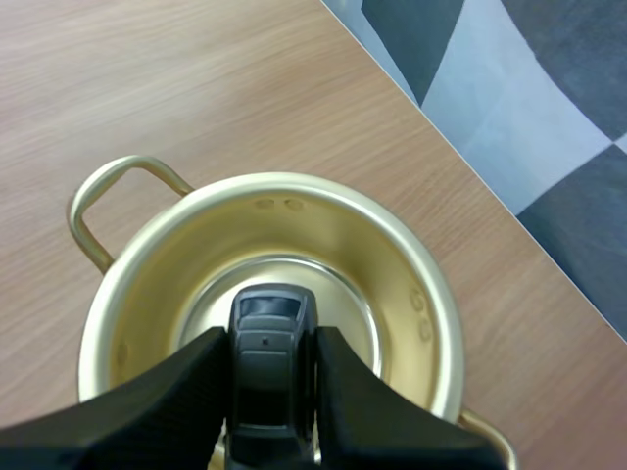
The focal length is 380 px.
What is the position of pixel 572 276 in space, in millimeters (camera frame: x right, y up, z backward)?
(185, -27, -271)

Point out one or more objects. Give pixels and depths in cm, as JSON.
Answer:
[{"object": "small dark grey toy car", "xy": [271, 370], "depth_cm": 10.1}]

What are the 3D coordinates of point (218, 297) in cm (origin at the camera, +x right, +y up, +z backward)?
(-5.8, -3.5, -22.8)

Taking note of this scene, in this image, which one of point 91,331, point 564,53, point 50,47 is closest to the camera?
point 91,331

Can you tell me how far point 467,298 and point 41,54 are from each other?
0.37 meters

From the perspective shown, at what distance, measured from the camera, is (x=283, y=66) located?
1.038 feet

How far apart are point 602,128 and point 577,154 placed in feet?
0.07

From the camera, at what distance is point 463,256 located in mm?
268

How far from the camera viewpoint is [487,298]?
258 mm

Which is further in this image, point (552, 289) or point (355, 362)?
point (552, 289)

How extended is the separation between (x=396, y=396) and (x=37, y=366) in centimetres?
22.7

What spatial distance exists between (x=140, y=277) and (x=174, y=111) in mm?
169

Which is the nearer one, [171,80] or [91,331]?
[91,331]

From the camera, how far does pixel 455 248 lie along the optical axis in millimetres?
269

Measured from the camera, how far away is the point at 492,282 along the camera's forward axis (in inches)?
10.33

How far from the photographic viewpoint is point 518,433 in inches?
8.95

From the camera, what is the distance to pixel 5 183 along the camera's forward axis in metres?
0.25

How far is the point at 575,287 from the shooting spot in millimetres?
267
